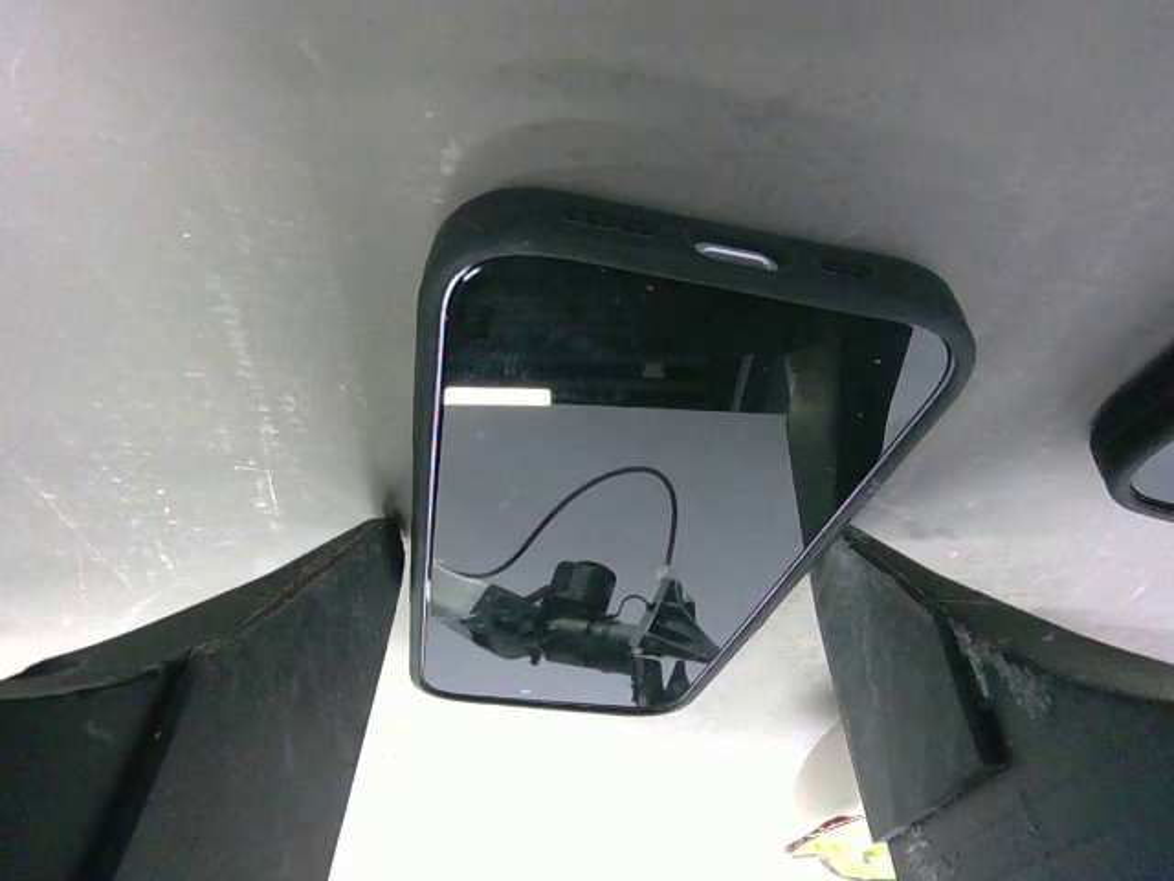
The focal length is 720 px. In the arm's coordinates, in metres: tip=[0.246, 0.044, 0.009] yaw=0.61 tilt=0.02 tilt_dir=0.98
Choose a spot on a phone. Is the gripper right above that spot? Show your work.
Phone: pixel (666, 399)
Where the gripper would land: (600, 533)
Error right in the image ≈ 0.010 m
Error up in the image ≈ 0.048 m
Image right, in the arm's axes = (cos(yaw), sin(yaw)) = (cos(0.61), sin(0.61)) = (0.820, 0.573)
Image up, in the arm's axes = (-sin(yaw), cos(yaw)) = (-0.573, 0.820)
Move = error right * image right + error up * image up = 0.010 * (0.820, 0.573) + 0.048 * (-0.573, 0.820) = (-0.019, 0.045) m
New position = tip + move = (0.246, 0.044) + (-0.019, 0.045) = (0.227, 0.089) m
Length of the move = sqrt((-0.019)^2 + 0.045^2) = 0.049 m
Lined up (within 0.02 m)? 0.049 >= 0.02, so no
